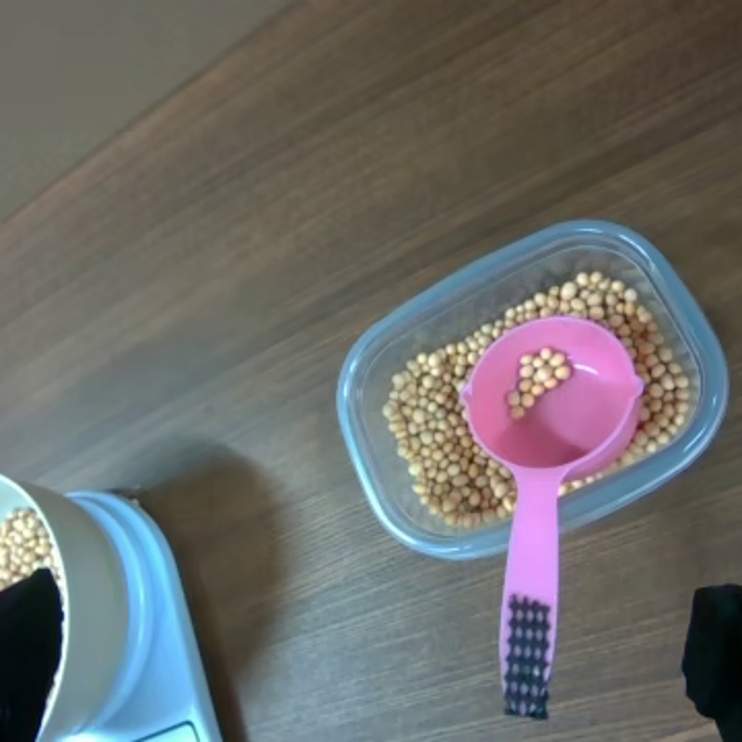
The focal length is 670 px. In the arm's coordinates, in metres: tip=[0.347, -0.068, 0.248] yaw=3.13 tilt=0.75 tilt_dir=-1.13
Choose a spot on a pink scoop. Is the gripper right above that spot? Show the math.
Pink scoop: pixel (567, 440)
Going straight down, the gripper lands at: (560, 561)
Error right in the image ≈ -0.001 m
Error up in the image ≈ 0.052 m
Image right, in the arm's axes = (cos(yaw), sin(yaw)) = (cos(3.13), sin(3.13)) = (-1.000, 0.012)
Image up, in the arm's axes = (-sin(yaw), cos(yaw)) = (-0.012, -1.000)
Move = error right × image right + error up × image up = -0.001 × (-1.000, 0.012) + 0.052 × (-0.012, -1.000) = (0.000, -0.052) m
Target = tip + move = (0.347, -0.068) + (0.000, -0.052) = (0.347, -0.120) m
Length of the move = √(0.000² + (-0.052)²) = 0.052 m
Lined up (within 0.02 m)? 0.052 ≥ 0.02, so no
